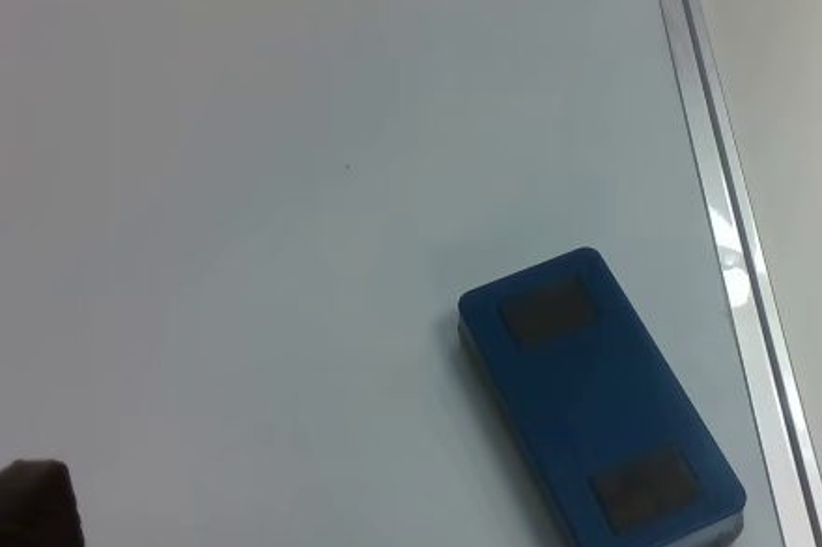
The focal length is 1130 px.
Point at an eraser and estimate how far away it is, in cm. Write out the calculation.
Location: (598, 417)
Opposite edges: (521, 457), (675, 377)
Size in pixels = √((675 - 521)² + (457 - 377)²) = 174 px
True size ≈ 5.7 cm
Distance = focal length · true size / size in pixels = 1130 · 5.7 / 174 = 37.0 cm
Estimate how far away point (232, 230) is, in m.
0.44
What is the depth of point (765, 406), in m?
0.40
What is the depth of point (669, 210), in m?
0.46
